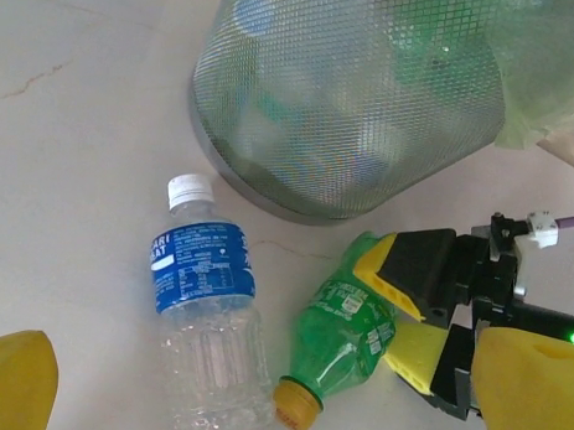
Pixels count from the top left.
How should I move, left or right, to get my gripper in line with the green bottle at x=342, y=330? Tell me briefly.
From what I can see, right.
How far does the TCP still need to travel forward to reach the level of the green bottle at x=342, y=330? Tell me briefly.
About 0.171 meters along the axis.
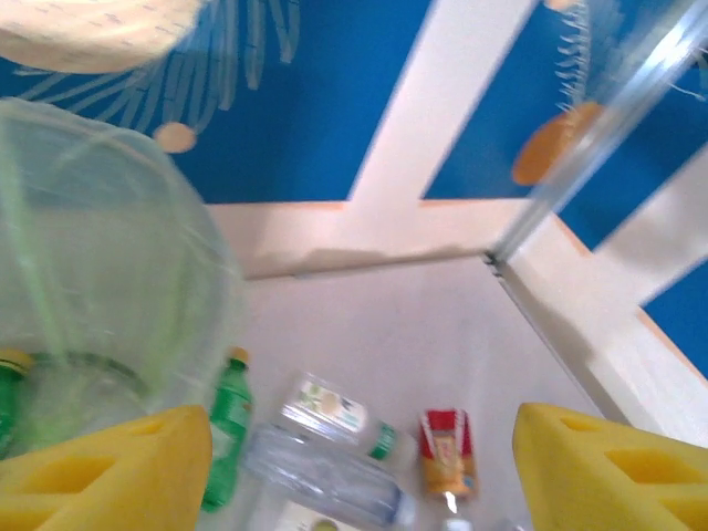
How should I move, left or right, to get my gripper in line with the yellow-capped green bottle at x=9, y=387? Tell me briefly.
From what I can see, left.
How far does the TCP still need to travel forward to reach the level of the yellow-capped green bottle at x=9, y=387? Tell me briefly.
About 0.230 meters along the axis.
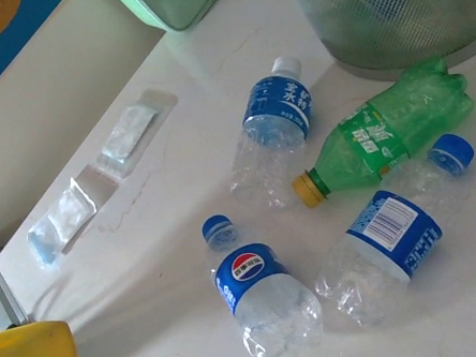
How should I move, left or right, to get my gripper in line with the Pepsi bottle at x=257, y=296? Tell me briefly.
From what I can see, left.
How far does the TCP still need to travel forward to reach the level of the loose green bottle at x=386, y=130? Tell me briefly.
About 0.247 meters along the axis.
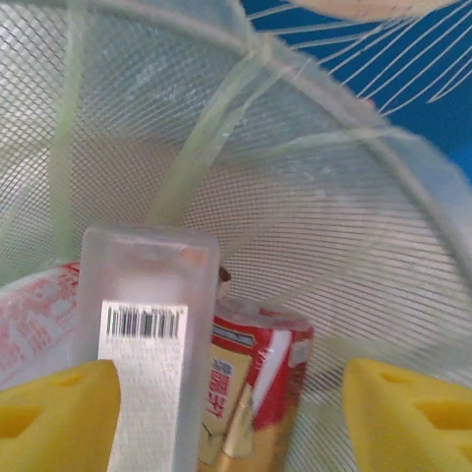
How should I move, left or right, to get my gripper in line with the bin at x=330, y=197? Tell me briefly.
From what I can see, right.
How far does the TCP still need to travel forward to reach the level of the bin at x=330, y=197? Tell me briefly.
About 0.101 meters along the axis.
